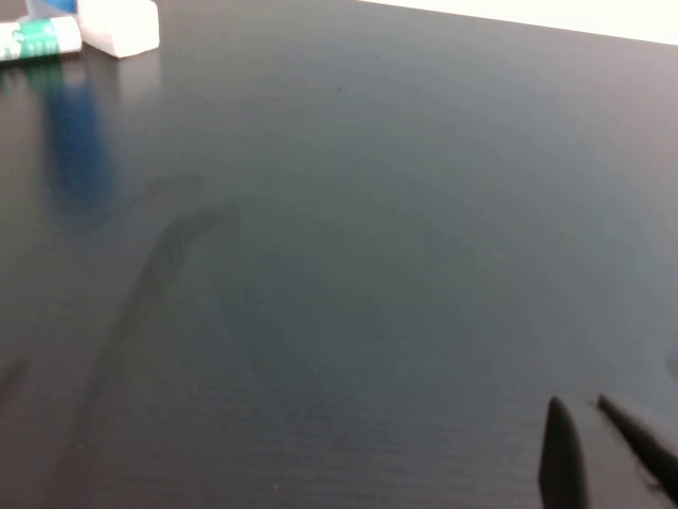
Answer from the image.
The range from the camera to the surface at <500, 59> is 0.40 metres.
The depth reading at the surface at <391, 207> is 0.27 metres.
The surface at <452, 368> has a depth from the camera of 0.20 metres.
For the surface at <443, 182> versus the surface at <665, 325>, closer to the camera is the surface at <665, 325>.
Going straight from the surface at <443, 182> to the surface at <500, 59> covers 0.16 metres.
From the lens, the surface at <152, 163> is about 0.27 metres away.
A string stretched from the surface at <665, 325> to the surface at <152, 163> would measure 0.21 metres.
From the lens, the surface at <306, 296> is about 0.22 metres away.
